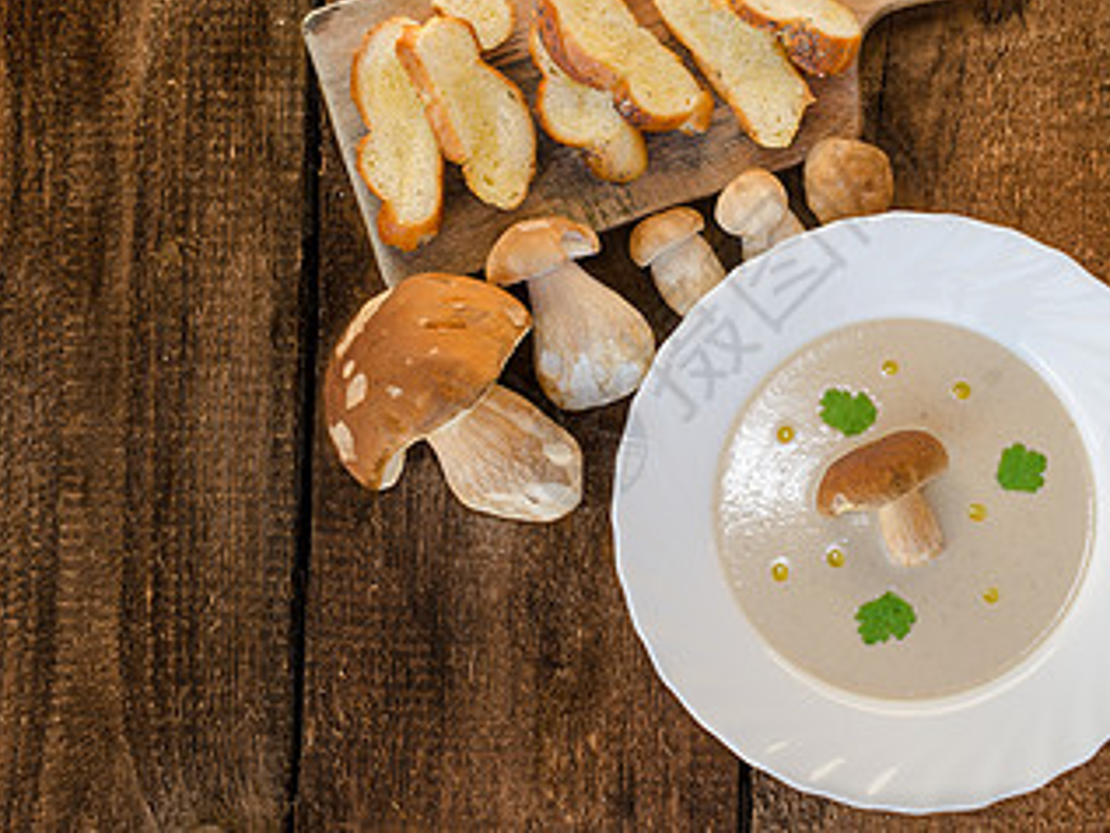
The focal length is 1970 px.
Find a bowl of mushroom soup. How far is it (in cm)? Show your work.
Pixel: (915, 516)
Opposite edges: (824, 229), (1006, 796)
Size in the image = √((1006 − 824)² + (796 − 229)²) = 595 px
True size ≈ 22.8 cm
Depth = focal length × true size ÷ size in the image = 1970 × 22.8 ÷ 595 = 75.5 cm
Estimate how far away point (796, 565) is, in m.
0.764
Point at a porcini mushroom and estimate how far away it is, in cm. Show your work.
Pixel: (449, 400)
Opposite edges: (358, 316), (572, 509)
Size in the image = √((572 − 358)² + (509 − 316)²) = 288 px
True size ≈ 10.6 cm
Depth = focal length × true size ÷ size in the image = 1970 × 10.6 ÷ 288 = 72.5 cm
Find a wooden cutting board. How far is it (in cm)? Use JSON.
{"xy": [667, 152], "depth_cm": 78.9}
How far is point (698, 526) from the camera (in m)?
0.763
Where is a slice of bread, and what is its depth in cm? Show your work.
Pixel: (397, 141)
Opposite edges: (379, 26), (414, 246)
Size in the image = √((414 − 379)² + (246 − 26)²) = 223 px
True size ≈ 8.8 cm
Depth = focal length × true size ÷ size in the image = 1970 × 8.8 ÷ 223 = 77.7 cm
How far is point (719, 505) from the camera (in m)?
0.766
